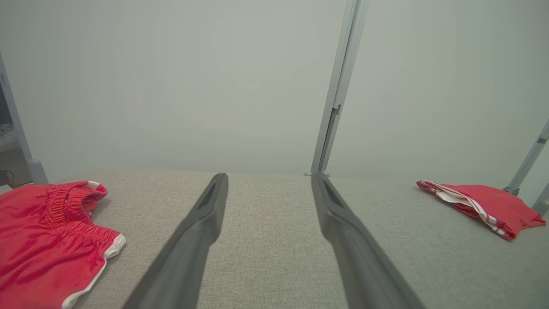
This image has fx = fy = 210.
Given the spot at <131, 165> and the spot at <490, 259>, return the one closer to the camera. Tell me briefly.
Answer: Looks like the spot at <490, 259>.
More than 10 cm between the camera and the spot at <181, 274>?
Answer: no
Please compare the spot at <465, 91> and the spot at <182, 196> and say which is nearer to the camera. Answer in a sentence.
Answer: The spot at <182, 196> is closer.
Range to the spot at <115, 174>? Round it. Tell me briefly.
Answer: Approximately 41 cm.
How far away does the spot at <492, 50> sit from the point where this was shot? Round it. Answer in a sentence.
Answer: It's about 70 cm away.
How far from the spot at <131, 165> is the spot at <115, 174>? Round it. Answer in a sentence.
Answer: They're about 32 cm apart.
